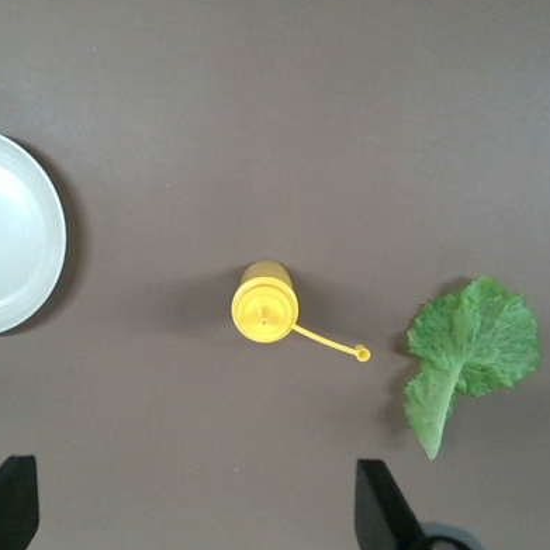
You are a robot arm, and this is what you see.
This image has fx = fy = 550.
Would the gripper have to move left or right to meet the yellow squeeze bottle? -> Right
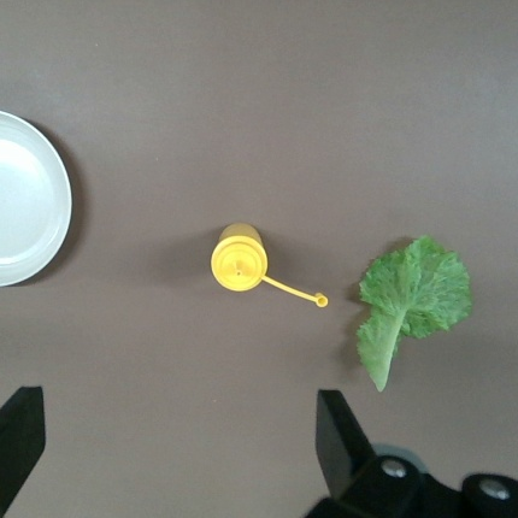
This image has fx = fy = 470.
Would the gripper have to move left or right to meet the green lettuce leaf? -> Right
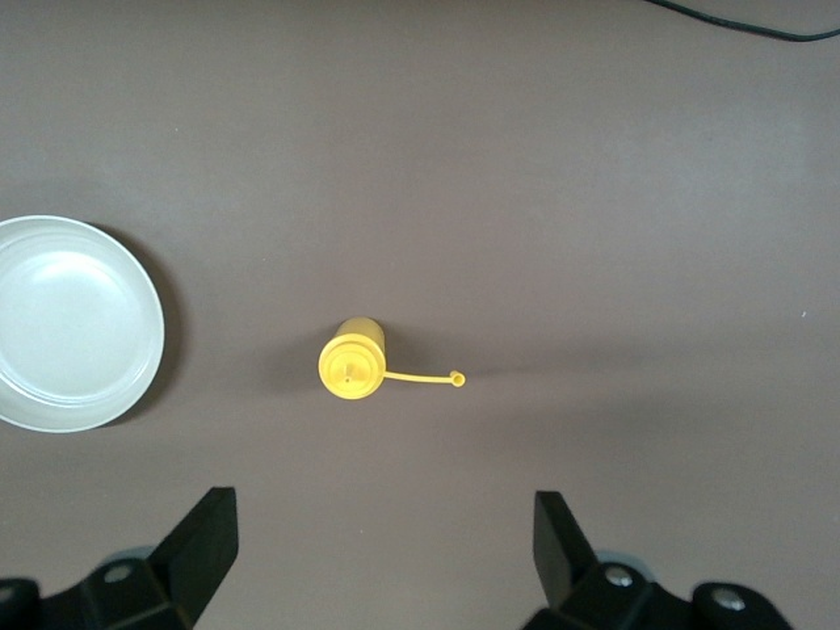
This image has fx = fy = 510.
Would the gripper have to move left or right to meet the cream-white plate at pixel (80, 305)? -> Left
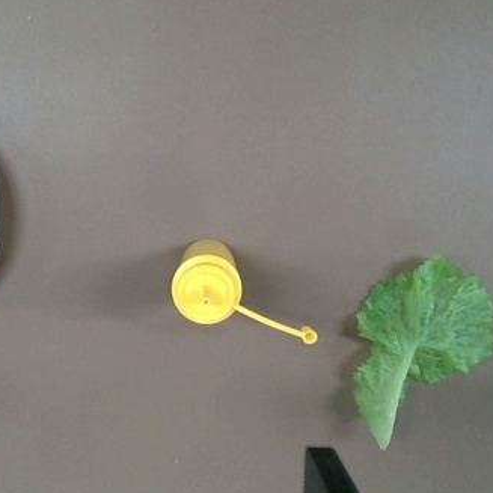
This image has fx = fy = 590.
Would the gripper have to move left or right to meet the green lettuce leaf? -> Right
